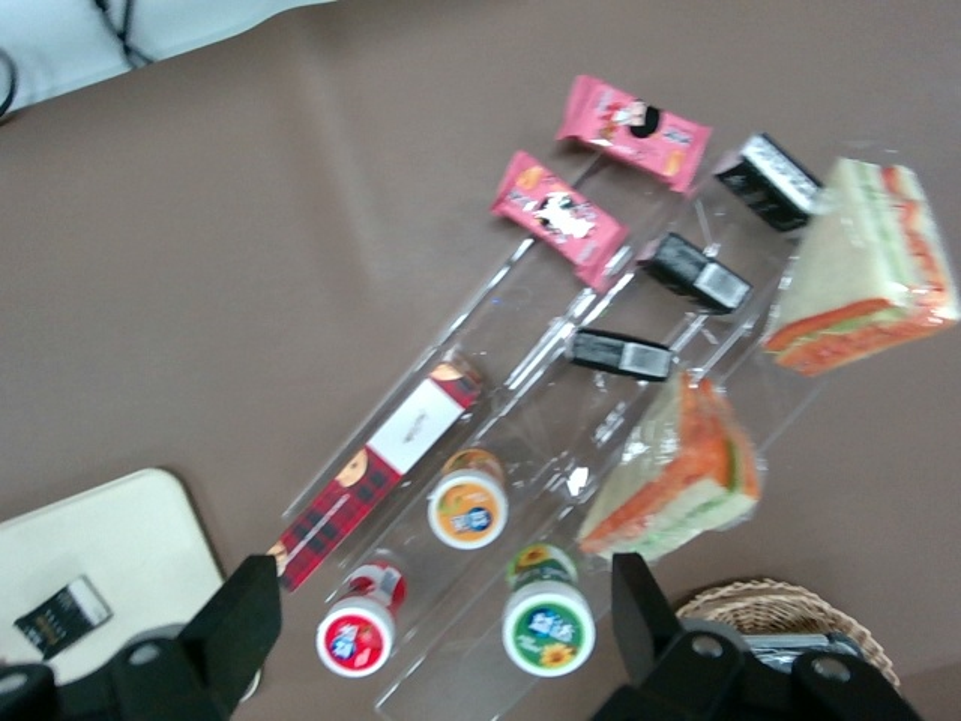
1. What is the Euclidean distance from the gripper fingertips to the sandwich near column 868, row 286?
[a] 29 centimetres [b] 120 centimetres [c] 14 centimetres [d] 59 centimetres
a
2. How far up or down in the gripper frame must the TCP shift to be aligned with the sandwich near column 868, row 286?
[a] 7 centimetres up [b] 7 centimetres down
a
